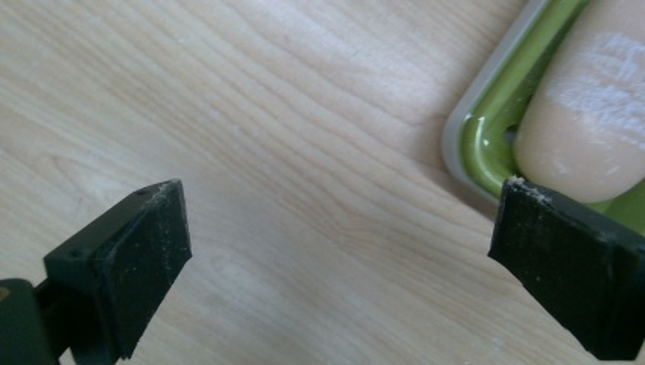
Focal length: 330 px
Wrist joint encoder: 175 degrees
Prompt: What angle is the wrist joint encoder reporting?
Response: 175 degrees

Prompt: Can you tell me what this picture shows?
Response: Two black gripper fingers are over a light wood-grain surface, with a green dish holding a pale bar of soap at the upper right.

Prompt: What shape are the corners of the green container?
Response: Rounded

Prompt: Is it the soap at x=587, y=114 or the table at x=266, y=114 that's closer to the camera? Tell me briefly.
Response: That would be the soap.

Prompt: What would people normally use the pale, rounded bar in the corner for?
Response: It looks like a bar of soap, which is normally used for washing hands or the body.

